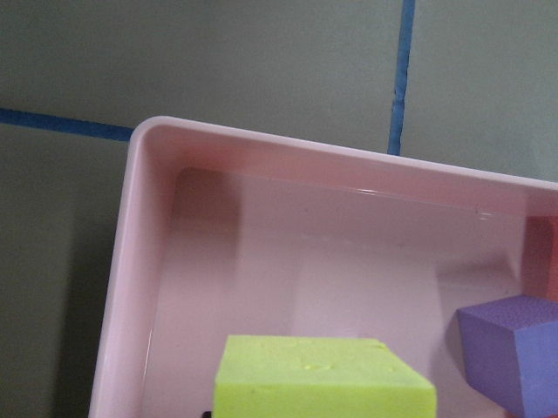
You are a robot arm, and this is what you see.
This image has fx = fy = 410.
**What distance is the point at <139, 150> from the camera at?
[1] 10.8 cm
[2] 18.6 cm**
2

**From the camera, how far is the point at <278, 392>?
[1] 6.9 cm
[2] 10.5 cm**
2

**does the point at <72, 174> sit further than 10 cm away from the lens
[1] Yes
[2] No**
1

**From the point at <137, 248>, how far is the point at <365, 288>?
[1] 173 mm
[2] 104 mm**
1

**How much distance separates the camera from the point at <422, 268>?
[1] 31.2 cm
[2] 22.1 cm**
1

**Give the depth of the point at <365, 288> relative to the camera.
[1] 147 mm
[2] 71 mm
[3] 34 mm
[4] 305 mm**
4

